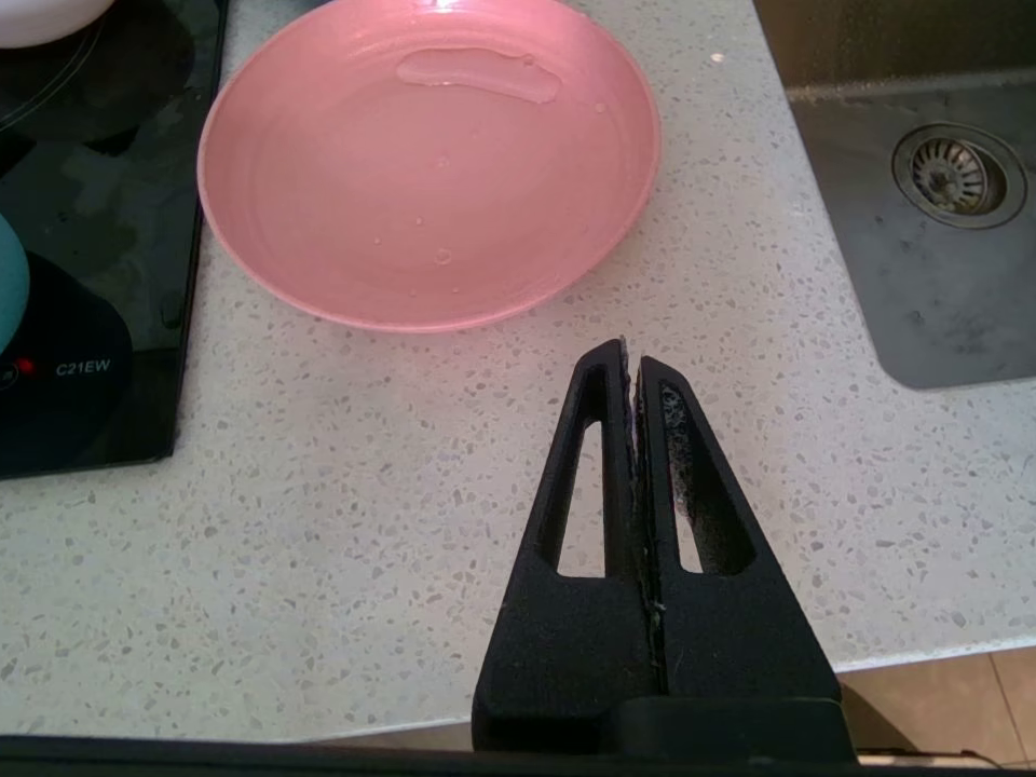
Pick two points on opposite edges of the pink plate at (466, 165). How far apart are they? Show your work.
Physical size ≈ 20.3 cm
Edges: (199, 165), (656, 165)
Size in the image = 656 − 199 = 457 px
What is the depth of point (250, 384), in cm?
28.9
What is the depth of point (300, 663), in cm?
24.3
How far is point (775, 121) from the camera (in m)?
0.357
